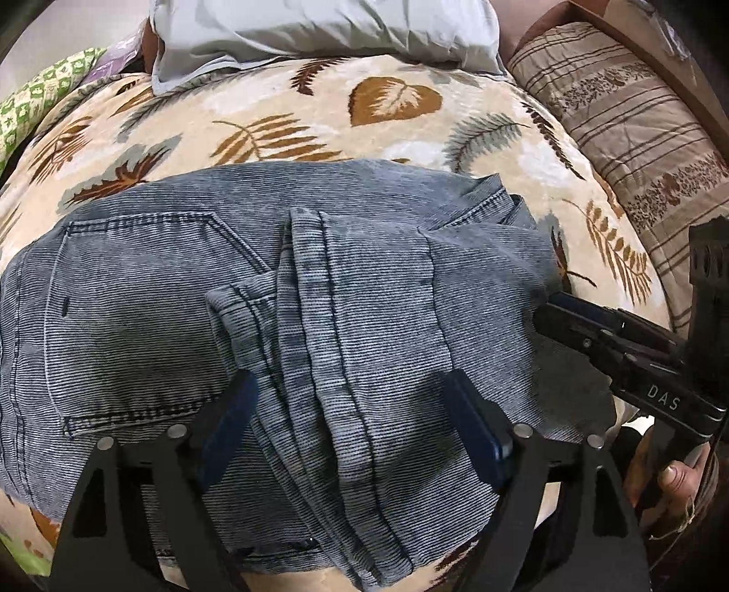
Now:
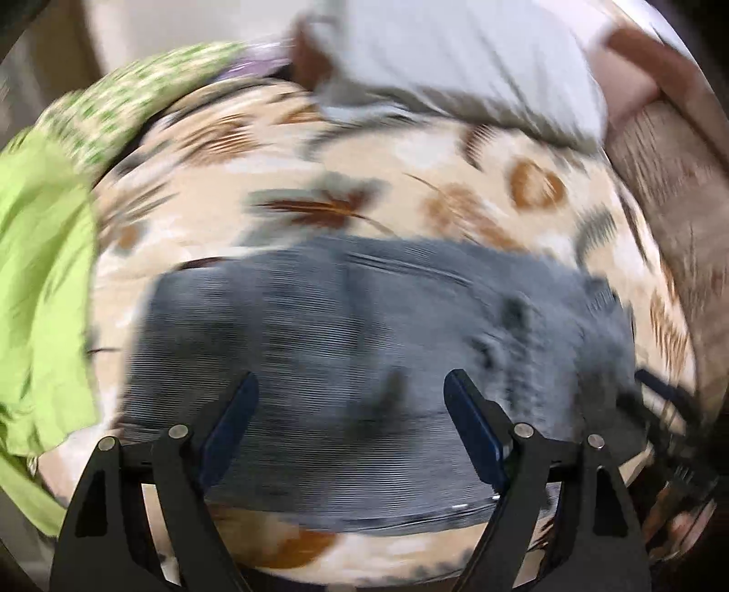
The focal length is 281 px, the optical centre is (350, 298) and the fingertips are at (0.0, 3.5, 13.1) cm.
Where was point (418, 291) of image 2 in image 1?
[133, 246]
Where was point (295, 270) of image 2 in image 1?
[25, 260]
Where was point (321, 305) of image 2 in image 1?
[39, 289]
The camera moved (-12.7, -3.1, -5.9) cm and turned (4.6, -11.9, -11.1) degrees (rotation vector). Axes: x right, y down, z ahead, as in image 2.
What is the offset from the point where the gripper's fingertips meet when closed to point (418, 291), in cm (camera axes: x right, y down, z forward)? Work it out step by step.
Match in image 1: (133, 246)
Lens distortion: too large to triangulate
Estimated depth ≈ 19.0 cm
Right of the camera = (x − centre x) × depth / focal length = (418 − 350) × 19.0 / 281 = 4.6 cm
Down from the camera = (y − centre y) × depth / focal length = (291 − 298) × 19.0 / 281 = -0.5 cm
From the fingertips = (right, down, depth) − fingertips = (4.6, -0.5, 19.0) − (0.0, 3.5, 13.1) = (4.6, -4.0, 5.9) cm
Between the fingers? no
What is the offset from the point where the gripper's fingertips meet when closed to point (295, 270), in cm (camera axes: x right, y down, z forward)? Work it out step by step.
Match in image 1: (25, 260)
Lens distortion: too large to triangulate
Estimated depth ≈ 17.9 cm
Right of the camera = (x − centre x) × depth / focal length = (295 − 350) × 17.9 / 281 = -3.5 cm
Down from the camera = (y − centre y) × depth / focal length = (270 − 298) × 17.9 / 281 = -1.8 cm
From the fingertips = (right, down, depth) − fingertips = (-3.5, -1.8, 17.9) − (0.0, 3.5, 13.1) = (-3.5, -5.3, 4.8) cm
Between the fingers? no
